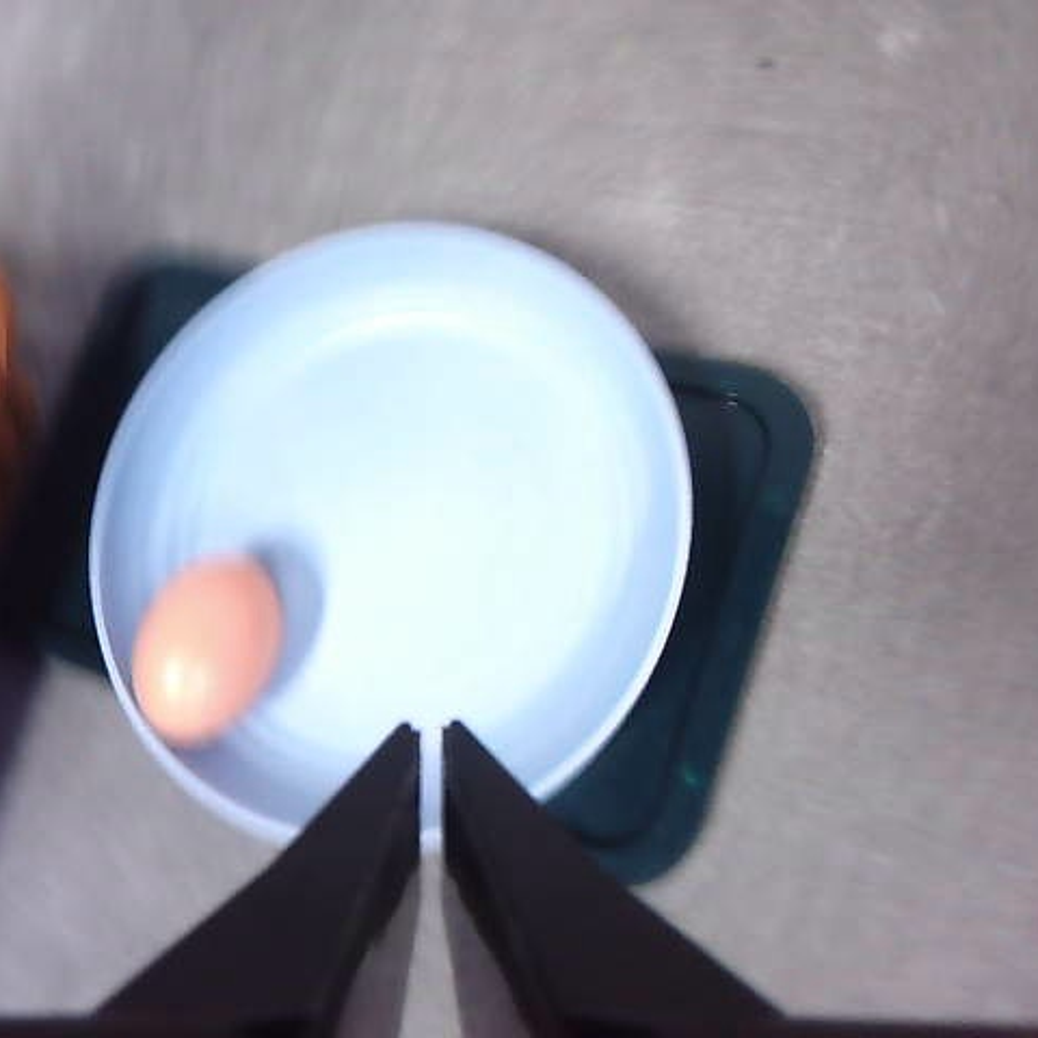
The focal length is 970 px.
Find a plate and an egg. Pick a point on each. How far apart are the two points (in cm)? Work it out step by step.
Plate: at (411, 416), depth ≈ 33.1 cm
Egg: at (208, 639), depth ≈ 29.7 cm
Offset in the image plane ≈ 9.4 cm
Depth offset = 33.1 - 29.7 = 3.4 cm
Total distance = √(offset in the image plane² + depth offset²) = √(9.4² + 3.4²) = 10.0 cm
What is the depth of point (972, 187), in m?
0.302
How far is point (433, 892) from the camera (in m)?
0.110
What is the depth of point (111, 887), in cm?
34.0
